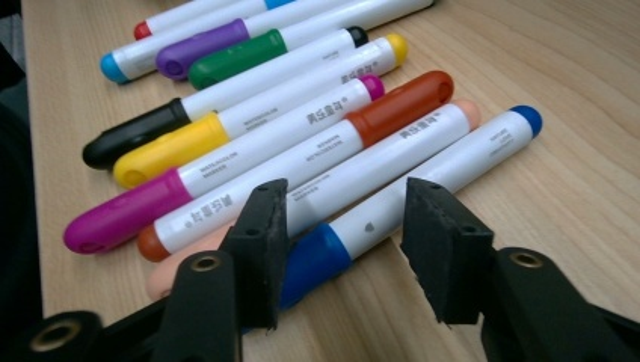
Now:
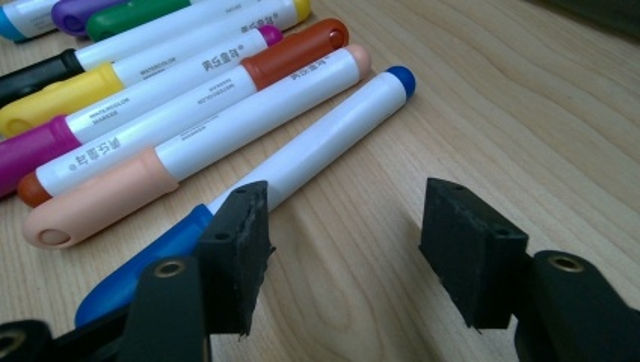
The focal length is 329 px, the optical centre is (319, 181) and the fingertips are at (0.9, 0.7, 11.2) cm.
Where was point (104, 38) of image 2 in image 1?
[207, 86]
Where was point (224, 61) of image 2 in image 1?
[328, 113]
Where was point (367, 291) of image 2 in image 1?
out of view
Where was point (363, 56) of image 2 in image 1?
[472, 111]
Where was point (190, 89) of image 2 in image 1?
[297, 144]
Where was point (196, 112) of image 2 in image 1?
[306, 169]
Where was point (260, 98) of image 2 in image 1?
[369, 157]
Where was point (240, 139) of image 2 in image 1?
[349, 198]
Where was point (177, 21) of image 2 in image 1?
[276, 69]
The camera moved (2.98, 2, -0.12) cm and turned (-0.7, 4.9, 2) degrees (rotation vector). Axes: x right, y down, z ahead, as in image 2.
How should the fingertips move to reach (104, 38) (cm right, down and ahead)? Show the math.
In image 1: (207, 86)
Lens distortion: small
With the camera's turn undone = (207, 86) rotated by (0.7, -4.9, -2) degrees = (171, 83)
Parallax in x = 171 − 104 = 67 px
Pixels from centre = 171 − 319 = -148 px
Depth = (focal length × move right − pixels from centre × move ahead) ÷ parallax = (329 × 2.98 − (-148) × (-0.12)) ÷ 67 = (980.42 − 17.76) ÷ 67 = 962.66 ÷ 67 = 14.4 cm
Right of the camera = (x − centre x) × depth ÷ focal length = (104 − 319) × 14.4 ÷ 329 = -9.4 cm
Down from the camera = (y − centre y) × depth ÷ focal length = (38 − 181) × 14.4 ÷ 329 = -6.3 cm
Offset = (right, down, depth) − fingertips = (-9.4, -6.3, 14.4) − (0.9, 0.7, 11.2) = (-10.3, -7.0, 3.2) cm
Would closing now pinch that exact spot? no
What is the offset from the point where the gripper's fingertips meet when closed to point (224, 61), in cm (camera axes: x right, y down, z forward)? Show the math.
In image 1: (328, 113)
Lens distortion: small
With the camera's turn undone = (328, 113) rotated by (0.7, -4.9, -2) degrees = (297, 109)
Parallax in x = 297 − 224 = 73 px
Pixels from centre = 297 − 319 = -22 px
Depth = (focal length × move right − pixels from centre × move ahead) ÷ parallax = (329 × 2.98 − (-22) × (-0.12)) ÷ 73 = (980.42 − 2.64) ÷ 73 = 977.78 ÷ 73 = 13.4 cm
Right of the camera = (x − centre x) × depth ÷ focal length = (224 − 319) × 13.4 ÷ 329 = -3.9 cm
Down from the camera = (y − centre y) × depth ÷ focal length = (61 − 181) × 13.4 ÷ 329 = -4.9 cm
Offset = (right, down, depth) − fingertips = (-3.9, -4.9, 13.4) − (0.9, 0.7, 11.2) = (-4.8, -5.6, 2.2) cm
Would closing now pinch that exact spot? no
